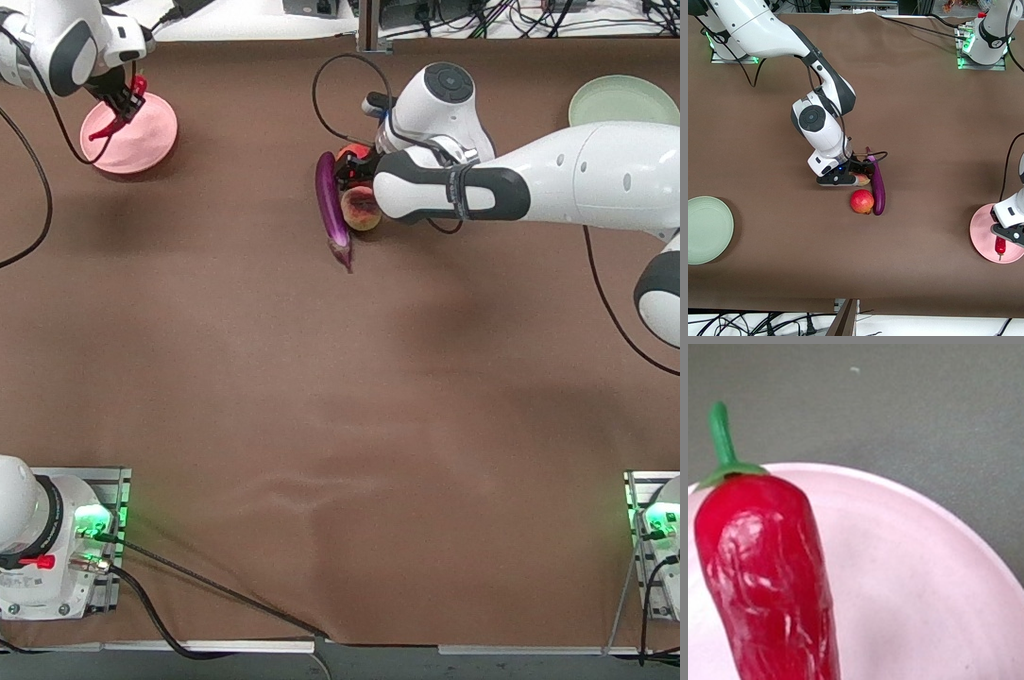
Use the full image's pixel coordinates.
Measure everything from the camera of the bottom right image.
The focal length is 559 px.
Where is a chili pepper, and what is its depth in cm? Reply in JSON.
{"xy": [773, 637], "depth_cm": 12.7}
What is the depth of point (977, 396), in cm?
22.3
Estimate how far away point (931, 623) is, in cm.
21.7
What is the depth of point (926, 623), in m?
0.218
